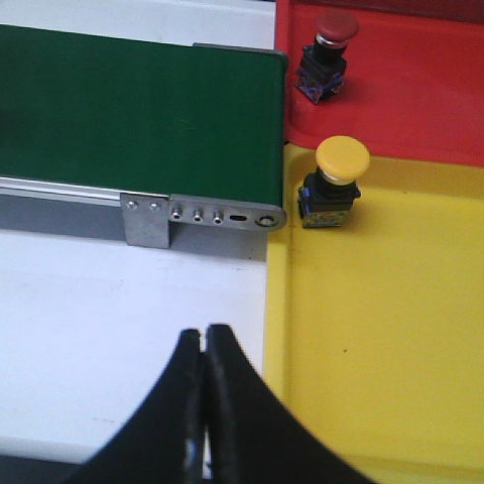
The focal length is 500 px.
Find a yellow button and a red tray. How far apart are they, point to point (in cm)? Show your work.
Yellow button: at (341, 155), depth ≈ 34.7 cm
Red tray: at (435, 91), depth ≈ 49.3 cm
Offset across the image ≈ 15.7 cm
Depth offset = 49.3 - 34.7 = 14.6 cm
Straight-line distance = √(offset across the image² + depth offset²) = √(15.7² + 14.6²) = 21.4 cm
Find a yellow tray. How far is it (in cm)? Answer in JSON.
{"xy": [397, 355], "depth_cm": 35.1}
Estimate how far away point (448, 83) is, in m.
0.50
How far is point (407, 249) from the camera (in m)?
0.40
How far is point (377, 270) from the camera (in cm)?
38.7
